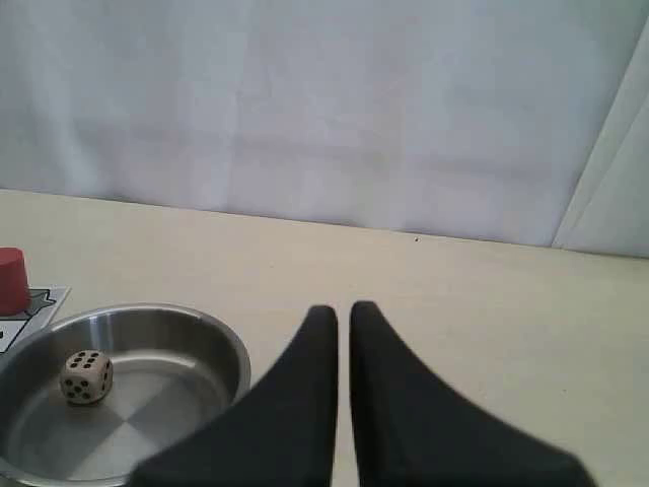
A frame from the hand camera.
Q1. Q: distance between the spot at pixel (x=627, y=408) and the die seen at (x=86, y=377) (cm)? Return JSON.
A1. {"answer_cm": 43.9}

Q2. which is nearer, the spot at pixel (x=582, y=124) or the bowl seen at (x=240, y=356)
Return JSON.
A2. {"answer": "bowl seen at (x=240, y=356)"}

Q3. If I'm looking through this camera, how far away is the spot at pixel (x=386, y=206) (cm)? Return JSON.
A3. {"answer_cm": 69.9}

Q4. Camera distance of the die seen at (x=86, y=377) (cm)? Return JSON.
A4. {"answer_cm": 36.7}

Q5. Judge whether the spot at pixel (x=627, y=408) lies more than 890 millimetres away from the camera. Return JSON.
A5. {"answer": false}

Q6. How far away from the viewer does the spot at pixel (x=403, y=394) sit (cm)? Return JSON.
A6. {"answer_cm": 7.5}

